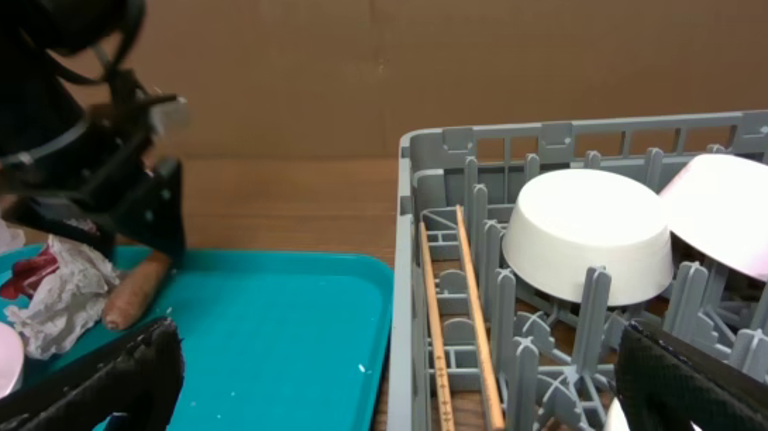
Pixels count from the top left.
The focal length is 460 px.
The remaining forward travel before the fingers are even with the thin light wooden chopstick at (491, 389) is 10.9 centimetres.
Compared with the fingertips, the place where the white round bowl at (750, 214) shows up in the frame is higher.
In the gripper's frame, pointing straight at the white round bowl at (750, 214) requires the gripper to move down.
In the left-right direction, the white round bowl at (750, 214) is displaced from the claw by 21.8 centimetres to the right.
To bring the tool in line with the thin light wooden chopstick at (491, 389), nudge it right.
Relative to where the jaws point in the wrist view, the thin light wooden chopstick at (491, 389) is 14.1 centimetres down.
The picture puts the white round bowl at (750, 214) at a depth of 28.1 centimetres.
